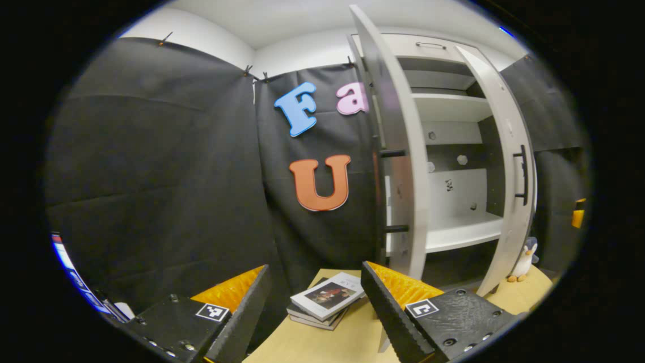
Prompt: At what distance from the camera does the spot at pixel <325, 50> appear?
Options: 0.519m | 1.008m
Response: 1.008m

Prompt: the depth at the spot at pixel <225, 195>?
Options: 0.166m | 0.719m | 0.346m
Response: 0.719m

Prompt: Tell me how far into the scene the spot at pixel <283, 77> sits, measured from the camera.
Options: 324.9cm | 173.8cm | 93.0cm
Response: 93.0cm

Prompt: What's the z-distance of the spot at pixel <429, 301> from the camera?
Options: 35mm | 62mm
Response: 62mm

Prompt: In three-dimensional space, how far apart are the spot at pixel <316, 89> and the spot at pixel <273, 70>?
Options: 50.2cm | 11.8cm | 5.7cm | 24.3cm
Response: 50.2cm

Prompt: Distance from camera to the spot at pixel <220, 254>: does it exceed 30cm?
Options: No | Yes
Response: Yes

